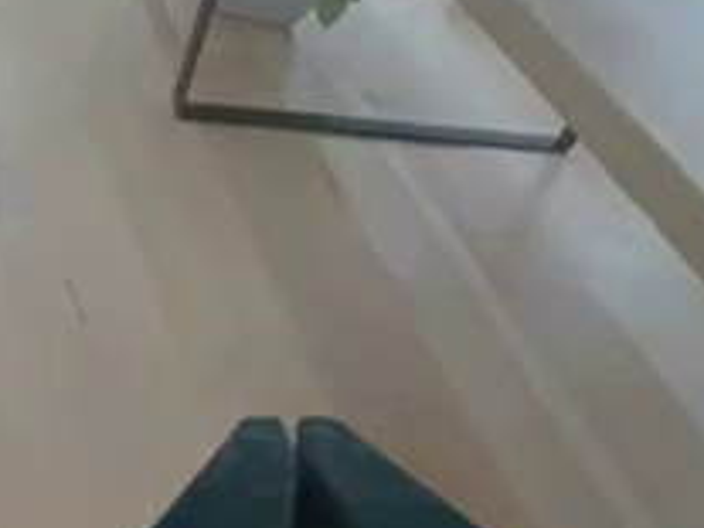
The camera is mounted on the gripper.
Compute the depth of the point at x=42, y=236 in camera coordinates. 36.7 centimeters.
Which of the two, the point at x=501, y=192 or the point at x=542, y=22, is further from the camera? The point at x=501, y=192.
How far away from the viewer does the point at x=596, y=206 sit? 52.2 centimeters.
What's the depth of the point at x=413, y=131 in this frame? 51.3 centimeters.
Which object has the greater depth, the point at x=151, y=270 or the point at x=600, y=76? The point at x=151, y=270.
